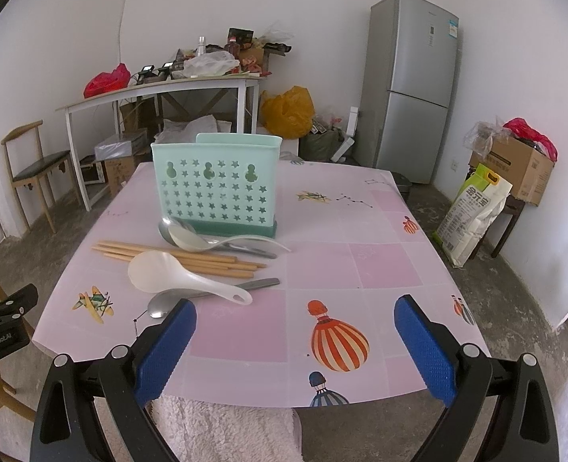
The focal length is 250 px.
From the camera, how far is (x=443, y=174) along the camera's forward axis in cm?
177.6

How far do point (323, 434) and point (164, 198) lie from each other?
632 millimetres

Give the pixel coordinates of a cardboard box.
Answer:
(515,168)

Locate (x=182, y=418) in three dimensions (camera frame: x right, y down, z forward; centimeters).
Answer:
(-9.7, 17.4, 16.5)

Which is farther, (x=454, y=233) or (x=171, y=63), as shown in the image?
(x=171, y=63)

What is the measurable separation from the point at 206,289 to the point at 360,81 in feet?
7.635

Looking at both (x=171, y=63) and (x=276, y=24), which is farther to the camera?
(x=276, y=24)

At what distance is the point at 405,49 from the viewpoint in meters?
1.258

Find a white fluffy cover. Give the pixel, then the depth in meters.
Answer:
[225, 439], 0.158 meters

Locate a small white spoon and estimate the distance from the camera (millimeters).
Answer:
(201, 240), 330 millimeters

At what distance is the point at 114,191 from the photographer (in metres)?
1.316

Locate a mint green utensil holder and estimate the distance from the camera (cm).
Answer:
(216, 186), 32.7 cm

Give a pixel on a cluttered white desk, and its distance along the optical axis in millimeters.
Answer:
(164, 88), 891 millimeters

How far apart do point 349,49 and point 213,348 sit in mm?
2421

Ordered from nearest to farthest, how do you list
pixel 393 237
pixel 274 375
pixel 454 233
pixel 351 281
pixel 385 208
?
pixel 274 375
pixel 351 281
pixel 393 237
pixel 385 208
pixel 454 233

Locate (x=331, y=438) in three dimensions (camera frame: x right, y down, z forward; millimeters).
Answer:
(115, 524, 447)

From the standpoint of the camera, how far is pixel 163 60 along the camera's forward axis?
5.711 feet

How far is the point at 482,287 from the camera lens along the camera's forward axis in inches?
37.13

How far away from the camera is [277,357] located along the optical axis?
0.218 metres

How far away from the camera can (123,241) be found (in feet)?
1.117

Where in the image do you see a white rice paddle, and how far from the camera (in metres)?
(173, 276), 0.293 metres

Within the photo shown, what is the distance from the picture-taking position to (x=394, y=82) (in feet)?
4.662

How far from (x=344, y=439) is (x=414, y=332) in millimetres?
617
